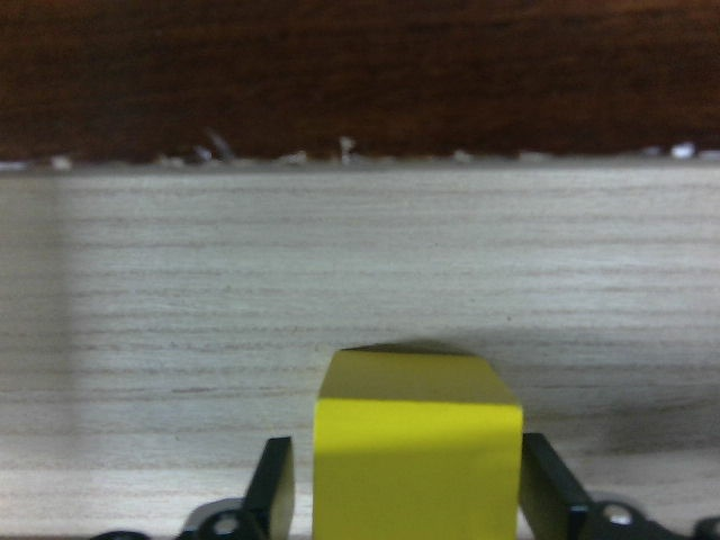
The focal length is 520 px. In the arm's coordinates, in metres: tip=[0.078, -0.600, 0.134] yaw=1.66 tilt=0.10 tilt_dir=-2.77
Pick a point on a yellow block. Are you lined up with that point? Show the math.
Yellow block: at (419, 432)
Going straight down, the gripper lands at: (403, 459)
Error right in the picture ~ 0.003 m
Error up in the picture ~ 0.021 m
Picture right, in the arm's axes = (cos(yaw), sin(yaw)) = (cos(1.66), sin(1.66)) = (-0.089, 0.996)
Picture up, in the arm's axes = (-sin(yaw), cos(yaw)) = (-0.996, -0.089)
Move = error right * picture right + error up * picture up = 0.003 * (-0.089, 0.996) + 0.021 * (-0.996, -0.089) = (-0.021, 0.001) m
New position = tip + move = (0.078, -0.600) + (-0.021, 0.001) = (0.057, -0.599) m
Length of the move = sqrt((-0.021)**2 + 0.001**2) = 0.021 m
Lined up (within 0.02 m)? 0.021 >= 0.02, so no
